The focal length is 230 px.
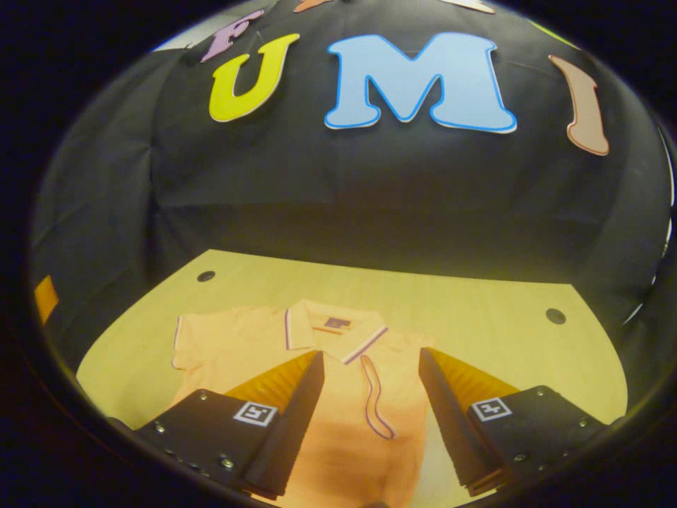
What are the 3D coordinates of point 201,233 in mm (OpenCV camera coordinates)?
(-442, -77, 626)

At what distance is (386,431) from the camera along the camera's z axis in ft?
0.564

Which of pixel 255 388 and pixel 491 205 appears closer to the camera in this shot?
pixel 255 388

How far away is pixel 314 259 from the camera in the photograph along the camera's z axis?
1.792ft

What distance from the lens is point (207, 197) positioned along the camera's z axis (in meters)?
0.553

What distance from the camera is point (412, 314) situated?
37.0cm

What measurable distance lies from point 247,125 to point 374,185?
0.352 metres

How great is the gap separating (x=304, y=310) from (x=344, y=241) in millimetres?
192

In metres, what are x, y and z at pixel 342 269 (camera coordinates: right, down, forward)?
(0.009, 0.041, 0.520)

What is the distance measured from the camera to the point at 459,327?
0.321 meters

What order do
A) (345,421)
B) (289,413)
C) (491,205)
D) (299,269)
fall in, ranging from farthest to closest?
(299,269) > (491,205) > (345,421) > (289,413)

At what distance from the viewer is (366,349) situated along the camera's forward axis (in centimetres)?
30.7

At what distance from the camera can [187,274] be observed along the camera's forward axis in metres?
0.533

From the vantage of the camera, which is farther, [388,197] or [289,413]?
[388,197]

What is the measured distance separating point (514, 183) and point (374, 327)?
1.281ft

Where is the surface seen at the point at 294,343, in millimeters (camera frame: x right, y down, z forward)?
(-71, 154, 317)

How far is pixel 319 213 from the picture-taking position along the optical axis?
1.544 feet

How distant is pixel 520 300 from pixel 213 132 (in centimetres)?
88.1

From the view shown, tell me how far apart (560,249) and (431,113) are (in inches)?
17.03

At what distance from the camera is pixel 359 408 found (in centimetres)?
21.1

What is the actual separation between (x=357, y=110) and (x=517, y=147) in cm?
30.3

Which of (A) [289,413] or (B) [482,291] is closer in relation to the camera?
(A) [289,413]

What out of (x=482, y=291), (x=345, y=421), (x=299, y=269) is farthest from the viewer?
(x=299, y=269)
